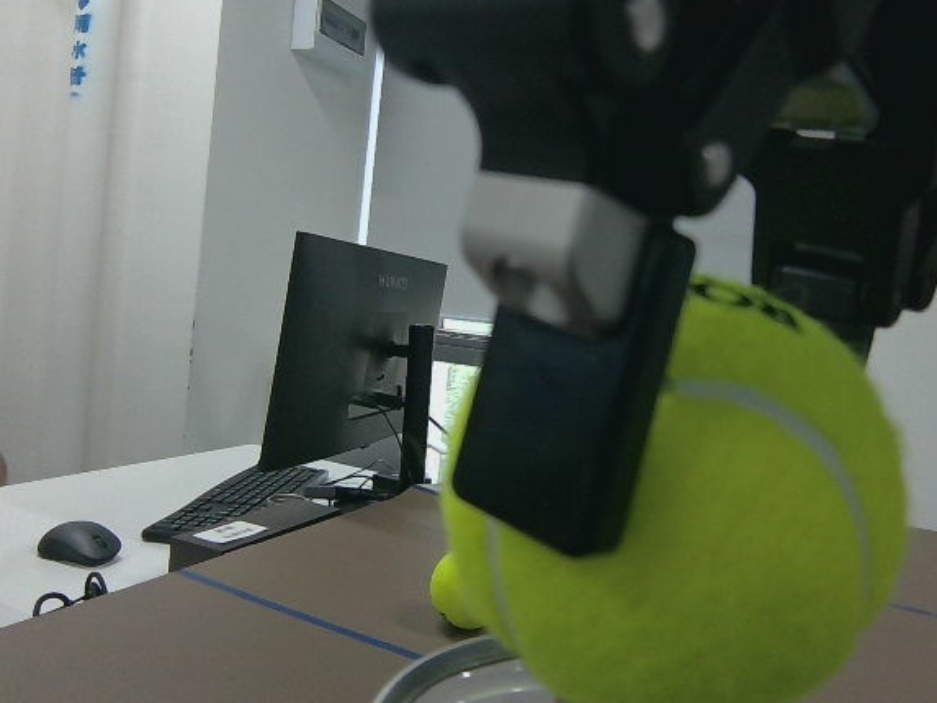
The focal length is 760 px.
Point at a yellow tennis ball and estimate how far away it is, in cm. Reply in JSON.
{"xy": [749, 569], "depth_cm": 8.7}
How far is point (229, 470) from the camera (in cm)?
146.8
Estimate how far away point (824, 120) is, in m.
0.13
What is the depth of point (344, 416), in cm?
114.3
